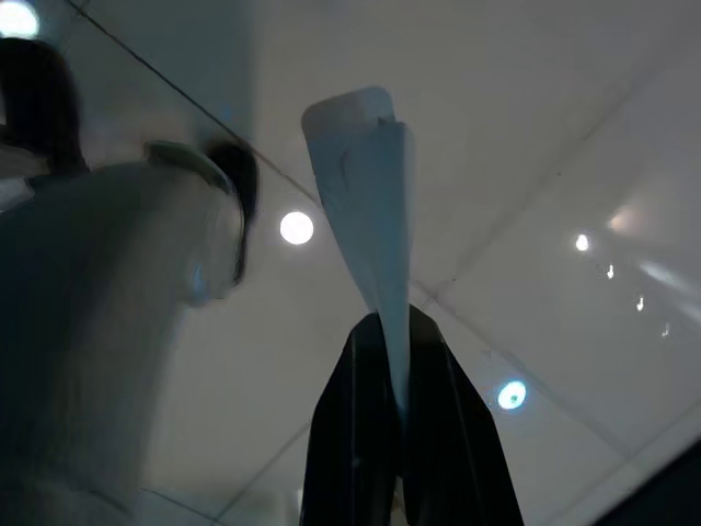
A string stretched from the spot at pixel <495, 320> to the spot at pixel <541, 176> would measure 22.5 cm.
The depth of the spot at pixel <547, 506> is 84.0 cm.
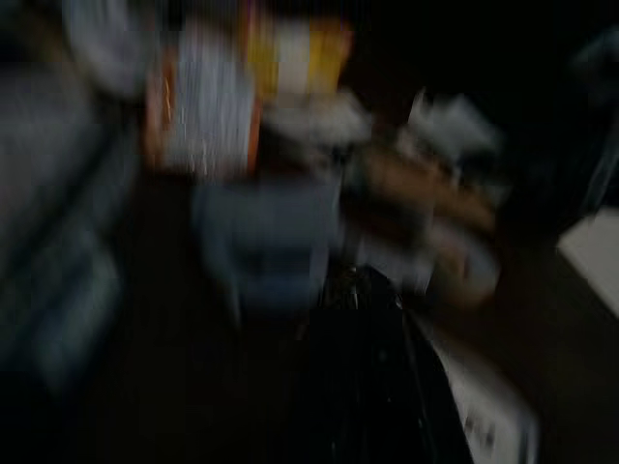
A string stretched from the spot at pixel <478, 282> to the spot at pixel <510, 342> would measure 4.1 cm.
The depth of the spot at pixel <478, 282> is 25.1 cm.
